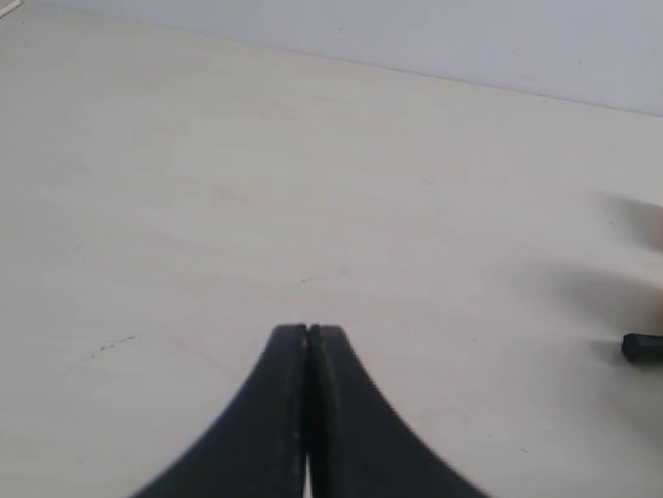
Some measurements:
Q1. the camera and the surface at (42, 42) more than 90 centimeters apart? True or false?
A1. false

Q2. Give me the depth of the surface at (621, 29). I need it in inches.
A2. 24.0 inches

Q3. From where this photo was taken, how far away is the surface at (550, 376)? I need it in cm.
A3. 34.6 centimeters

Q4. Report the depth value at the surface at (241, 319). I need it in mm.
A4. 346 millimeters

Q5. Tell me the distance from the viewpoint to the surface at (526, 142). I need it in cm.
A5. 56.8 centimeters

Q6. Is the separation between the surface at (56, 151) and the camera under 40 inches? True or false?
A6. true

